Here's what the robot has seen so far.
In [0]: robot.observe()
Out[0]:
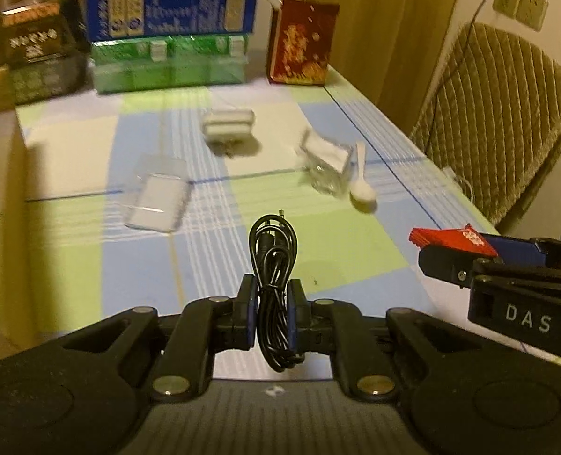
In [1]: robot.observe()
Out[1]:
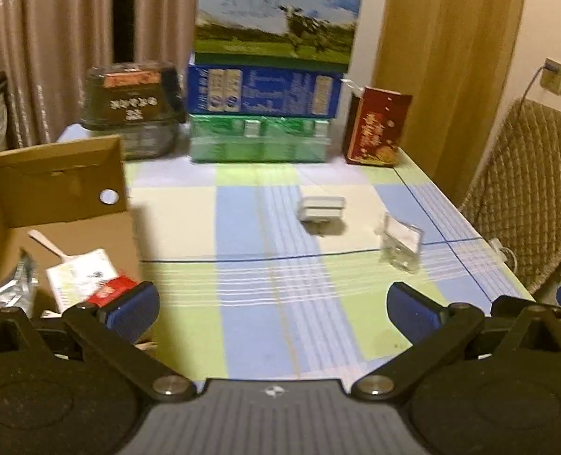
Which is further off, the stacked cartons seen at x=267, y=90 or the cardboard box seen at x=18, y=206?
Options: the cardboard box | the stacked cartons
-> the stacked cartons
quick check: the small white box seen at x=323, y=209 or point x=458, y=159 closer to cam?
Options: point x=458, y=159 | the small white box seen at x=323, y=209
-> the small white box seen at x=323, y=209
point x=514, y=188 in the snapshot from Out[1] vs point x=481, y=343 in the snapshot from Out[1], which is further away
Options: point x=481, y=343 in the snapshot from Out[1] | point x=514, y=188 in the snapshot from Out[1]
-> point x=514, y=188 in the snapshot from Out[1]
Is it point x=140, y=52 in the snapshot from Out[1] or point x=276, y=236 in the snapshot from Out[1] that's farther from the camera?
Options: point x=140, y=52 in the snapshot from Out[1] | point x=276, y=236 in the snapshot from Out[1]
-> point x=140, y=52 in the snapshot from Out[1]
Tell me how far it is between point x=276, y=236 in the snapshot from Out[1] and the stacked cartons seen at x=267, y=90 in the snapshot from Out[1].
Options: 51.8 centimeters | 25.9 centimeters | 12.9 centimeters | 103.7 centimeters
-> 25.9 centimeters
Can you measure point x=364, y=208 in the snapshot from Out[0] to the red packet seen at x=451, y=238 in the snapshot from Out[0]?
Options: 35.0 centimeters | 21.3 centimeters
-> 21.3 centimeters
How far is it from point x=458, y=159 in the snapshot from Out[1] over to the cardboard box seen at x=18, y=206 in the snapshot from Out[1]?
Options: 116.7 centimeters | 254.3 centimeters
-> 116.7 centimeters
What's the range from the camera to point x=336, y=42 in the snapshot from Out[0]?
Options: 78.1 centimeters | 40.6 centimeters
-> 78.1 centimeters
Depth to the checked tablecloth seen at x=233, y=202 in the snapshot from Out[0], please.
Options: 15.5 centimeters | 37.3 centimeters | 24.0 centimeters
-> 37.3 centimeters
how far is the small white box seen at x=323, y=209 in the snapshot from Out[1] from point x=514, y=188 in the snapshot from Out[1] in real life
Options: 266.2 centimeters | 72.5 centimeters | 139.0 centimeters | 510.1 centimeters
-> 72.5 centimeters
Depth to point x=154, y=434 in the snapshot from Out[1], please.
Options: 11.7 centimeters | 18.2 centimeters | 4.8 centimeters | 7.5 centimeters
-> 4.8 centimeters
